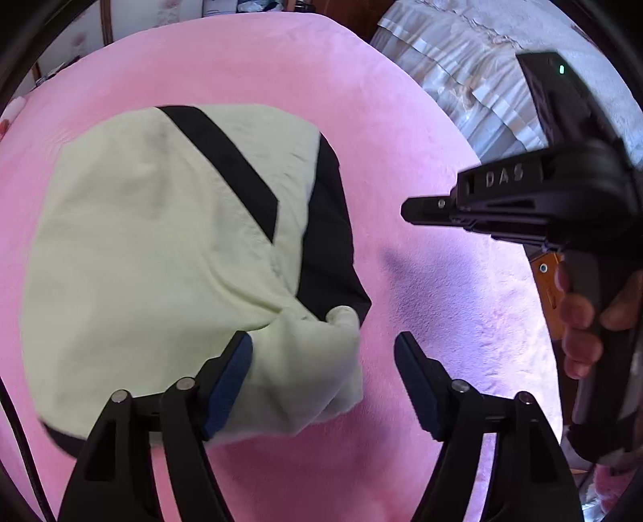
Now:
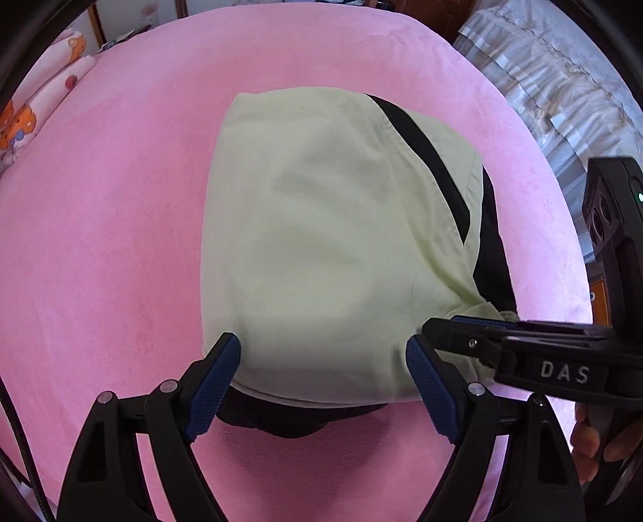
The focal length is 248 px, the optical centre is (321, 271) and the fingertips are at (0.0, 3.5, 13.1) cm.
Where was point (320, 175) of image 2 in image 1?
[78, 211]
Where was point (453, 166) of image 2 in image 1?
[264, 151]
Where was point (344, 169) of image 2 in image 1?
[107, 196]
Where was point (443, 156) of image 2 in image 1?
[247, 143]
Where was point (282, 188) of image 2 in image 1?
[43, 236]
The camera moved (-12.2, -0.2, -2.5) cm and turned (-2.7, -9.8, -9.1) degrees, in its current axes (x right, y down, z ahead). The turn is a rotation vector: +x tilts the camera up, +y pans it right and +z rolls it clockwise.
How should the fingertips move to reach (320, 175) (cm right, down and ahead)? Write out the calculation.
Match in image 1: (78, 211)
Lens distortion: too large to triangulate
Depth by eye ≈ 13.6 cm
Right of the camera ≈ 0.0 cm
Down from the camera ≈ -5.6 cm
Offset = (right, down, depth) − fingertips = (0.0, -5.6, 13.6) − (0.0, 3.5, 13.1) = (0.0, -9.1, 0.5) cm
Is that point where the fingertips would close? no
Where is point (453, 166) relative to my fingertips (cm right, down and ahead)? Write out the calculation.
Match in image 1: (264, 151)
Lens distortion: too large to triangulate
Depth by eye ≈ 18.8 cm
Right of the camera ≈ 12.1 cm
Down from the camera ≈ -9.6 cm
Offset = (right, down, depth) − fingertips = (12.1, -9.6, 18.8) − (0.0, 3.5, 13.1) = (12.1, -13.1, 5.7) cm
Is that point where the fingertips would close? no
